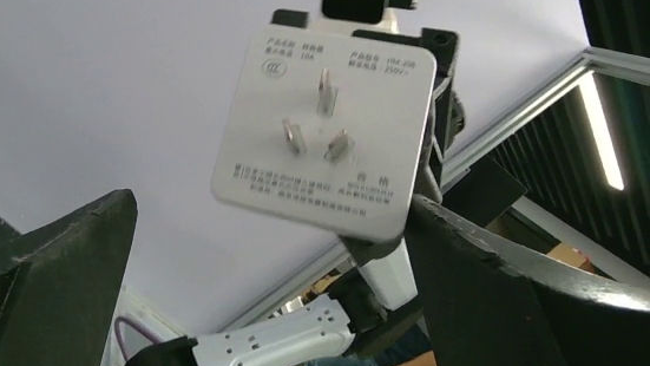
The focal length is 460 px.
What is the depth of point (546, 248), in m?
4.189
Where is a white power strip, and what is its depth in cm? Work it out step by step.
Pixel: (321, 146)
Edges: (231, 110), (419, 149)
Span in the image = sqrt((419 - 231)^2 + (149 - 110)^2) = 192 px
True span ≈ 5.9 cm
Depth = focal length * true span / span in the image = 460 * 5.9 / 192 = 14.1 cm
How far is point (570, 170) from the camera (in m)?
3.698
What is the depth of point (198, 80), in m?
0.684
